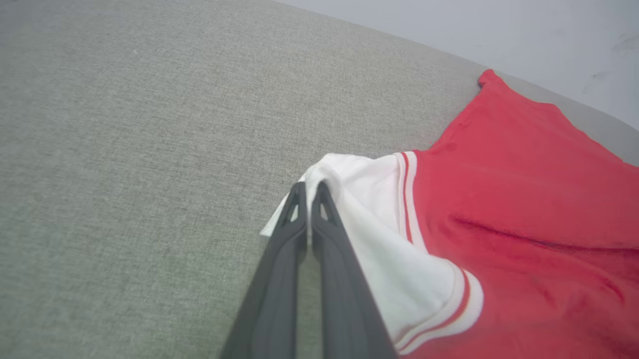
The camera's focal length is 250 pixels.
nearer of the spot at pixel [265, 223] and the spot at pixel [528, 235]: the spot at pixel [265, 223]
the spot at pixel [561, 295] depth value: 150 millimetres
camera range to the spot at pixel [209, 190]: 147 millimetres
the spot at pixel [100, 276] distance to camera: 113 millimetres
the spot at pixel [85, 122] camera range: 151 millimetres
the spot at pixel [94, 131] camera distance: 149 millimetres
Distance (the spot at pixel [265, 223], the spot at pixel [209, 190]): 40 millimetres
